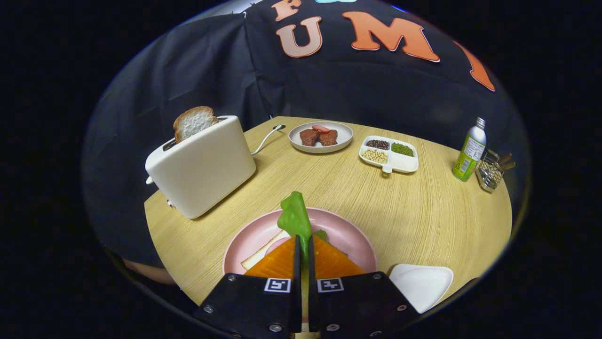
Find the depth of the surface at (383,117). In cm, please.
54.5 cm.

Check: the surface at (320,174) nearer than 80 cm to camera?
Yes.

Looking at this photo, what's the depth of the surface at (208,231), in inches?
9.1 in.

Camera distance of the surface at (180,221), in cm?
24.8 cm.

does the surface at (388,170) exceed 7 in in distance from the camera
Yes.

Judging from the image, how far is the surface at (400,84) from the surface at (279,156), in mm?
540 mm.

